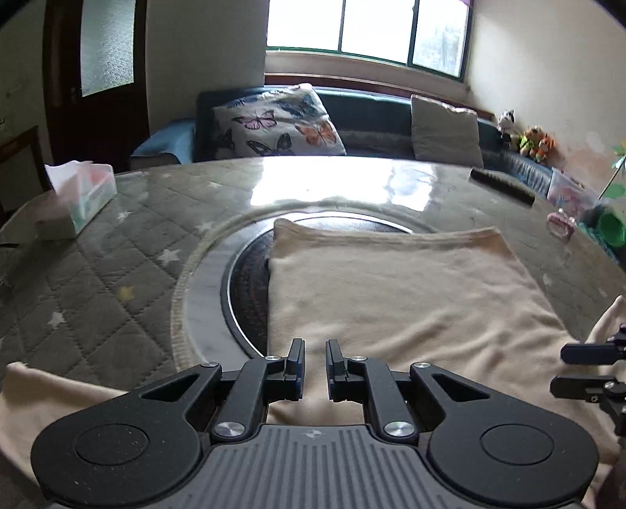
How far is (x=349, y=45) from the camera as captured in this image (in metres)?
2.013

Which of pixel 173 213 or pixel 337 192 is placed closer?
pixel 173 213

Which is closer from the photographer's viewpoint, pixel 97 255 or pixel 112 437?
pixel 112 437

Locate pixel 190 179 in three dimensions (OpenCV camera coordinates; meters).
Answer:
(-0.193, -0.146, 0.402)

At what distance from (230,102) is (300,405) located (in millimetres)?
1634

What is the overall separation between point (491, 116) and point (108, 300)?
301.9 cm

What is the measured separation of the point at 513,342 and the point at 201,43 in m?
2.041

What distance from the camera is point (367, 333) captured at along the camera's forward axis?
0.679ft

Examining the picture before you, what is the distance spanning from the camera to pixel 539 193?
5.215 feet

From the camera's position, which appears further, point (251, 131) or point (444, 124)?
point (444, 124)

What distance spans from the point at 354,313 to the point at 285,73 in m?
2.346

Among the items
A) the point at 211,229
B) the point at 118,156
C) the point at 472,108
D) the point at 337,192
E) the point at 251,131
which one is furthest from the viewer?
the point at 472,108

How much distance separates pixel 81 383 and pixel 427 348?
25.3 cm

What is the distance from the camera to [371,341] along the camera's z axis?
20.2 cm

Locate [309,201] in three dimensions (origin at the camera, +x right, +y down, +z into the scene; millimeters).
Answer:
(-8, -94, 365)

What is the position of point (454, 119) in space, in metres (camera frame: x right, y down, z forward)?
(0.983, -1.094, 1.670)

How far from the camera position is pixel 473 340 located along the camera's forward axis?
0.206 meters

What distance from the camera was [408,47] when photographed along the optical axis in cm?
205.8

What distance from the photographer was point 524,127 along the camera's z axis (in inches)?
68.54

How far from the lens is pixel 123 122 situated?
4.994ft

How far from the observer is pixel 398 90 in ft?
6.528

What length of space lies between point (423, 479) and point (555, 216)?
0.623 meters

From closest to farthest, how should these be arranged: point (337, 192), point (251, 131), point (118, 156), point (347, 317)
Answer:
point (347, 317), point (337, 192), point (251, 131), point (118, 156)
